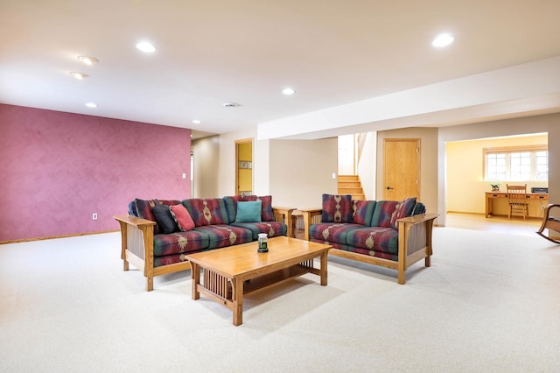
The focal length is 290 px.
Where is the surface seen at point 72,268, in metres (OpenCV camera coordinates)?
(-2.57, 1.01, 3.56)

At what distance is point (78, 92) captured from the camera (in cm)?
411

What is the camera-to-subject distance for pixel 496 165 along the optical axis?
885 centimetres

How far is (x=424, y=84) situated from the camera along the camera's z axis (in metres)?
3.70

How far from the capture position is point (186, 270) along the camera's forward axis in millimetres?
3459

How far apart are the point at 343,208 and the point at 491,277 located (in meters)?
1.89

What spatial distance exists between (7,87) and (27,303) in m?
3.15

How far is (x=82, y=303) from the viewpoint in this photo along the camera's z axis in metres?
2.57

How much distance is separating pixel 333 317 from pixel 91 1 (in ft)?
9.63

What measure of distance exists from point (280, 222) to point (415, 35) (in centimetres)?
287

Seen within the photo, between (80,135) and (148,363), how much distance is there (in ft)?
17.3

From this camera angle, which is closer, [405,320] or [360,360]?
[360,360]

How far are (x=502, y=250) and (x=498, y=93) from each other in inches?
103

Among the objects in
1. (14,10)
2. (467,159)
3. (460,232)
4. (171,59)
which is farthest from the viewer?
(467,159)

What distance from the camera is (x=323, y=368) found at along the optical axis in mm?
1700

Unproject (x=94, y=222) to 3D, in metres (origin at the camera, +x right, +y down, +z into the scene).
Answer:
(-3.69, 0.72, 5.71)

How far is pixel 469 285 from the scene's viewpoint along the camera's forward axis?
3029 mm

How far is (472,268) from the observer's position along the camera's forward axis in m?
3.60

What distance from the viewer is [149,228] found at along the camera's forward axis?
9.50 feet

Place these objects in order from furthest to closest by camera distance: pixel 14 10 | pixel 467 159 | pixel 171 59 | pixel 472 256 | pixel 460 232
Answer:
pixel 467 159 > pixel 460 232 > pixel 472 256 > pixel 171 59 > pixel 14 10

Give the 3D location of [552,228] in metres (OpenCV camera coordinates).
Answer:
(4.48, 0.68, 4.74)

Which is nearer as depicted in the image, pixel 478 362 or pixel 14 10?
pixel 478 362

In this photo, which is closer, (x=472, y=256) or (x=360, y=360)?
(x=360, y=360)
